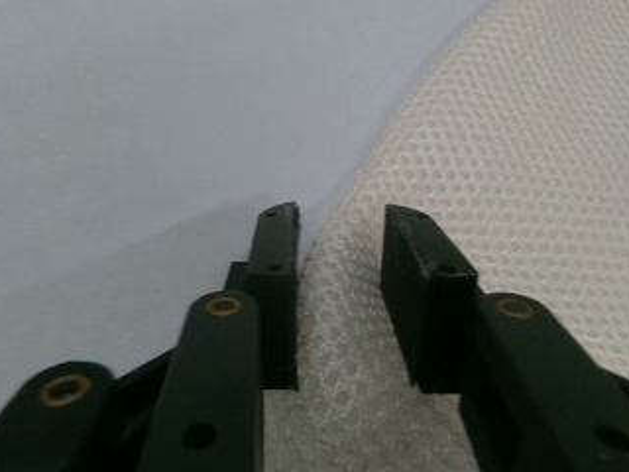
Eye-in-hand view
### point x=341, y=396 vs point x=490, y=372, which is further away
Tell me briefly.
Point x=341, y=396 is more distant.

### Figure out whether point x=103, y=305 or point x=614, y=126 is nearer the camera. Tell me briefly.
Point x=103, y=305 is the nearer one.

### Would you say point x=407, y=400 is behind point x=154, y=189, depth-wise, from the camera's view? True or false?
False.

### what depth is point x=232, y=148 at
(in inches) Tell me briefly.
It's roughly 5.0 in from the lens.

### Measure point x=103, y=305 to point x=490, y=372, straight line. (in inches) Tell me briefly.
Straight line: 3.5 in.

